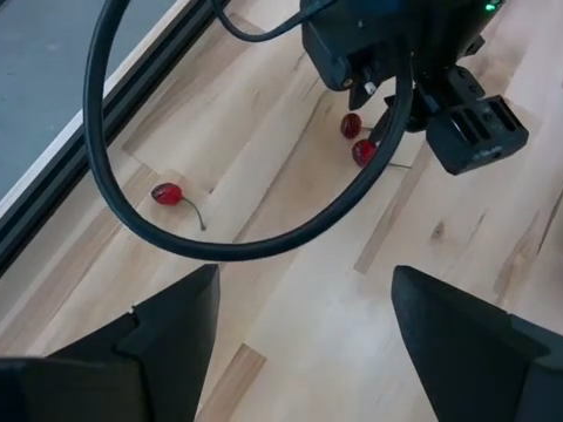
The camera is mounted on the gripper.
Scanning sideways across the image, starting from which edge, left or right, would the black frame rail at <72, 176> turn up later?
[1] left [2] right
[2] right
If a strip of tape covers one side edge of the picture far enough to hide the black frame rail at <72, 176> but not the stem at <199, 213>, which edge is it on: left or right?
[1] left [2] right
[1] left
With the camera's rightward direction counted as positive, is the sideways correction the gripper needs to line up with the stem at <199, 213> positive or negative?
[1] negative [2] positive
[1] negative
